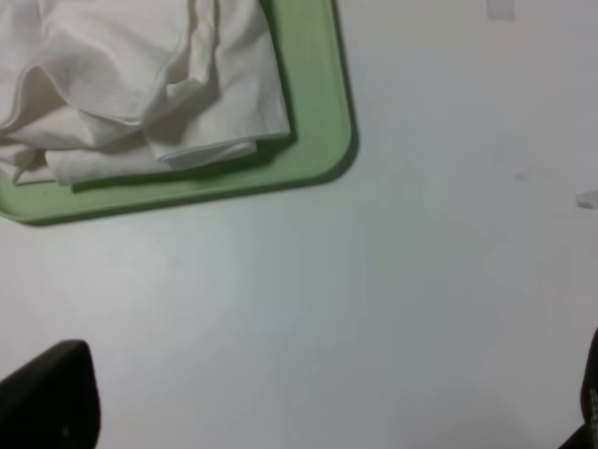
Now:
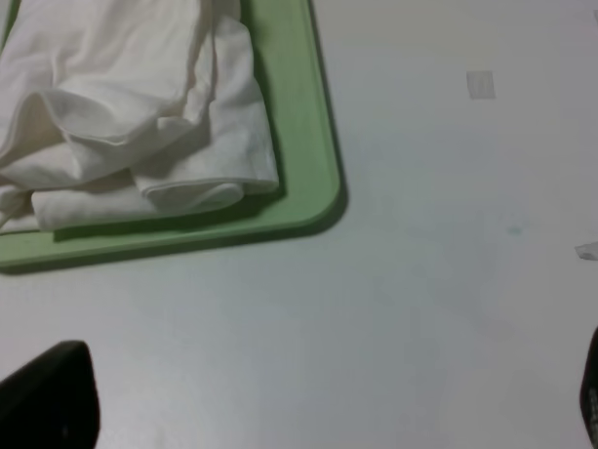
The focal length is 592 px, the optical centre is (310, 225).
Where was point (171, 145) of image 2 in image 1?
[181, 106]
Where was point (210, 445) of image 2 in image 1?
[246, 389]
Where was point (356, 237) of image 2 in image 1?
[368, 191]
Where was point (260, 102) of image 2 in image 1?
[266, 33]
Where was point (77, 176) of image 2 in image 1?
[90, 142]
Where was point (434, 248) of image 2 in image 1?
[442, 202]
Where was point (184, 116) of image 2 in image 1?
[192, 73]
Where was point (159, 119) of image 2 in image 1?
[168, 87]
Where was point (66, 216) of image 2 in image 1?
[83, 174]
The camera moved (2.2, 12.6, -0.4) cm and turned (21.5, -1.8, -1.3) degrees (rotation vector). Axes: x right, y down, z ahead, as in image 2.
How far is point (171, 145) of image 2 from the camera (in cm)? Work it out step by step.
In image 1: (181, 106)
Lens distortion: small
Corrected for the turn = (181, 106) rotated by (-21.5, 1.8, 1.3) degrees = (201, 328)
Disparity in y = 328 - 145 = 183 px
Pixels from centre = 328 - 225 = 103 px
Depth = (focal length × move down - pixels from centre × move ahead) / disparity = (592 × 12.6 - 103 × (-0.4)) / 183 = (7459.2 - (-41.2)) / 183 = 7500.4 / 183 = 41.0 cm
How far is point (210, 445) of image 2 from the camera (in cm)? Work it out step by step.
In image 1: (246, 389)
Lens distortion: small
Corrected for the turn = (246, 389) rotated by (-21.5, 1.8, 1.3) degrees = (246, 668)
Disparity in y = 668 - 445 = 223 px
Pixels from centre = 668 - 225 = 443 px
Depth = (focal length × move down - pixels from centre × move ahead) / disparity = (592 × 12.6 - 443 × (-0.4)) / 223 = (7459.2 - (-177.2)) / 223 = 7636.4 / 223 = 34.2 cm
